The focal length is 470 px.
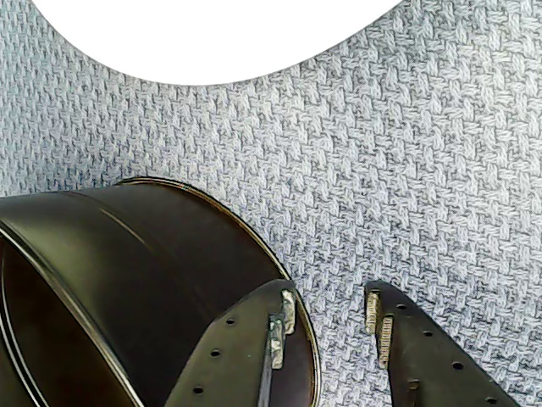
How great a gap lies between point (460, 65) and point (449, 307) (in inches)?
3.43

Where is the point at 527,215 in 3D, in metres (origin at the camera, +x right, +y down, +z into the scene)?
(0.075, 0.005, 0.140)

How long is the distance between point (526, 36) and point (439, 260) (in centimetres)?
8.5

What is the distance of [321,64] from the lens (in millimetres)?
161

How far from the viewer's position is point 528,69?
0.127m

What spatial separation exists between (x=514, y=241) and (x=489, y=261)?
0.47 inches

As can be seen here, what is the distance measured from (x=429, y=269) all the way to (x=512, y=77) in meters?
0.075

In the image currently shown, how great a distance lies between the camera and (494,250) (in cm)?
14.9

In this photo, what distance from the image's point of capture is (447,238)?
0.156 meters

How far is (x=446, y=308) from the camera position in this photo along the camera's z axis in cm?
16.3

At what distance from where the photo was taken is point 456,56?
13.7 cm

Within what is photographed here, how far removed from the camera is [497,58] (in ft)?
0.429

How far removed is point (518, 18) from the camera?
12.3 centimetres

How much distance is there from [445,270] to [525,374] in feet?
0.193

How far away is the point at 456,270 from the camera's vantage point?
0.158 metres

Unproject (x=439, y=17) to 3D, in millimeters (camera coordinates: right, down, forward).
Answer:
(44, -60, 135)

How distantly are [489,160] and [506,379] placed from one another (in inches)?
3.54

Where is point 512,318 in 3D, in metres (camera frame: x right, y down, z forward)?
(0.077, 0.044, 0.152)
